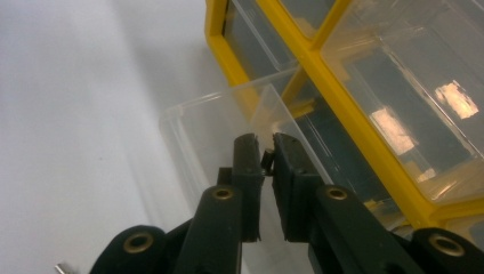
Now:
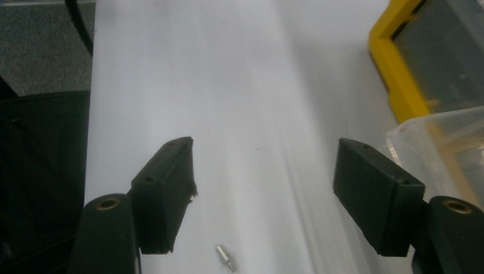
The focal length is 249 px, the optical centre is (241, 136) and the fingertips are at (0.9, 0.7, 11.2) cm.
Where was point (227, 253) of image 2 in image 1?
[68, 270]
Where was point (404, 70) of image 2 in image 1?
[235, 61]
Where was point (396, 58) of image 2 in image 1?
[228, 53]
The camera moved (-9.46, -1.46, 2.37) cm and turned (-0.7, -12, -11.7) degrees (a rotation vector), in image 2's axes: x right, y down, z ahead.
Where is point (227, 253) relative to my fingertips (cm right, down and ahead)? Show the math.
Match in image 1: (68, 270)
Lens distortion: small
Without the rotation = (68, 270) rotated by (0.7, 12, 11.7) degrees = (117, 222)
Parallax in x = 117 - 227 = -110 px
Pixels from centre = 117 - 241 = -124 px
Depth = (focal length * move right - pixels from centre * move ahead) / parallax = (249 * (-9.46) - (-124) * 2.37) / (-110) = (-2355.54 - (-293.88)) / (-110) = -2061.66 / (-110) = 18.7 cm
Right of the camera = (x - centre x) * depth / focal length = (227 - 241) * 18.7 / 249 = -1.1 cm
Down from the camera = (y - centre y) * depth / focal length = (253 - 136) * 18.7 / 249 = 8.8 cm
From the fingertips = (right, down, depth) - fingertips = (-1.1, 8.8, 18.7) - (0.9, 0.7, 11.2) = (-2.0, 8.1, 7.5) cm
Is that point where the fingertips would close? no
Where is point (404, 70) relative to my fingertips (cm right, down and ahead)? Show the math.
Match in image 1: (235, 61)
Lens distortion: small
Without the rotation = (235, 61) rotated by (0.7, 12, 11.7) degrees = (304, 62)
Parallax in x = 304 - 404 = -100 px
Pixels from centre = 304 - 241 = 63 px
Depth = (focal length * move right - pixels from centre * move ahead) / parallax = (249 * (-9.46) - 63 * 2.37) / (-100) = (-2355.54 - 149.31) / (-100) = -2504.85 / (-100) = 25.0 cm
Right of the camera ≈ 16.5 cm
Down from the camera ≈ -6.8 cm
From the fingertips = (right, down, depth) - fingertips = (16.5, -6.8, 25.0) - (0.9, 0.7, 11.2) = (15.6, -7.5, 13.8) cm
Is that point where the fingertips would close? no
